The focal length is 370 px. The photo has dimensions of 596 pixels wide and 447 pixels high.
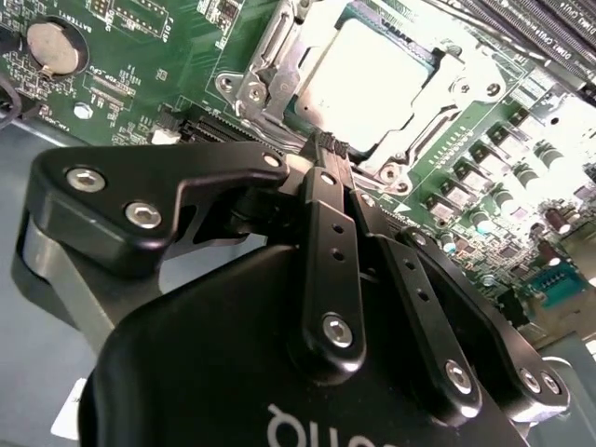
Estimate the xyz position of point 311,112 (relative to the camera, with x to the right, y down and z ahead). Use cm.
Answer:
(0.6, -4.6, 15.4)

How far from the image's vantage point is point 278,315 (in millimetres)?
75

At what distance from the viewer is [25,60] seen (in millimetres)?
158

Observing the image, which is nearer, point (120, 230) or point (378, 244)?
point (120, 230)

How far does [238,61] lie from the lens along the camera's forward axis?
151 mm

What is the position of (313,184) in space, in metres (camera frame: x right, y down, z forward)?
(0.006, -0.012, 0.118)

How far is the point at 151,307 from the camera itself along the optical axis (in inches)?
2.53

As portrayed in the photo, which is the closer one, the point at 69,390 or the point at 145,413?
the point at 145,413

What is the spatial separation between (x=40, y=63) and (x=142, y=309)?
0.472ft

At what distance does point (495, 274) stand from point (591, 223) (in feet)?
0.17

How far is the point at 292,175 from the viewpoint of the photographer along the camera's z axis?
12.9 centimetres

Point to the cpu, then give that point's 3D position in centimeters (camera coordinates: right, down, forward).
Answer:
(372, 78), at (3.0, -5.6, 14.4)

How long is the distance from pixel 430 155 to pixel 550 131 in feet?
0.17

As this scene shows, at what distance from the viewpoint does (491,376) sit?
0.09 meters

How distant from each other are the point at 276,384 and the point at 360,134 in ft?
0.40

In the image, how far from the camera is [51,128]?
0.18 meters

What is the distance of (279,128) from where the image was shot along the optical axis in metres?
0.16
